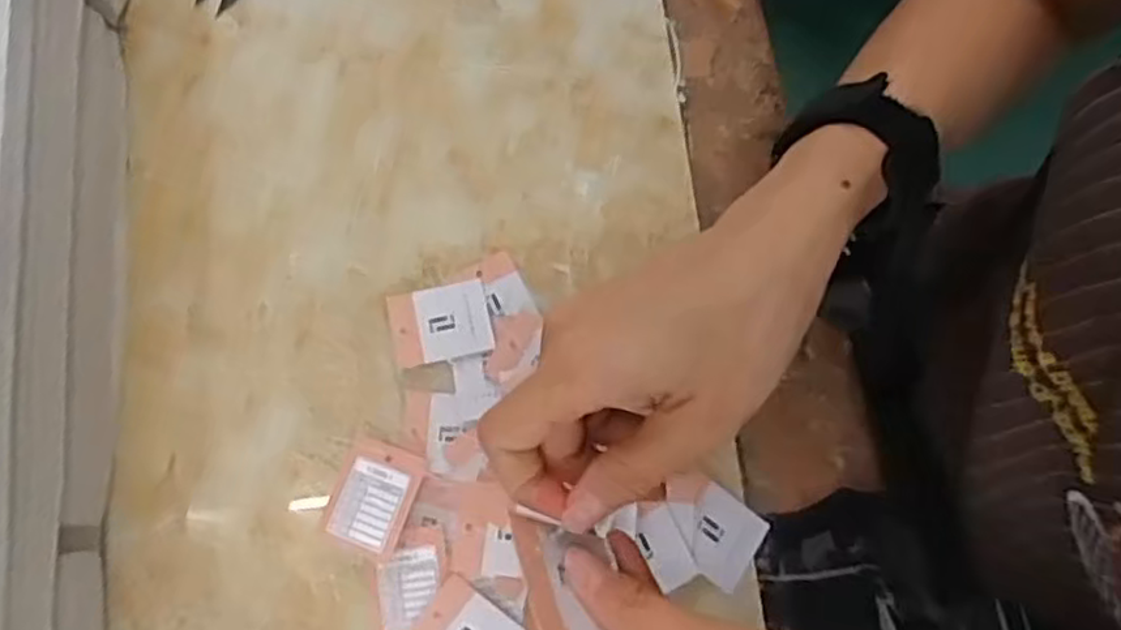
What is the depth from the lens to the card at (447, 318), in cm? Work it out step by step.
Opposite edges: (391, 338), (490, 316)
True size across the line of sight: about 5.2 cm
Size in the image = sqrt((490 - 391)^2 + (338 - 316)^2) = 101 px
Focal length: about 830 px
Distance = focal length * true size / size in the image = 830 * 5.2 / 101 = 42.7 cm
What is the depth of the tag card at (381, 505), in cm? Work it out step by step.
Opposite edges: (395, 446), (354, 548)
True size across the line of sight: about 5.2 cm
Size in the image = sqrt((395 - 354)^2 + (548 - 446)^2) = 110 px
Distance = focal length * true size / size in the image = 830 * 5.2 / 110 = 39.2 cm
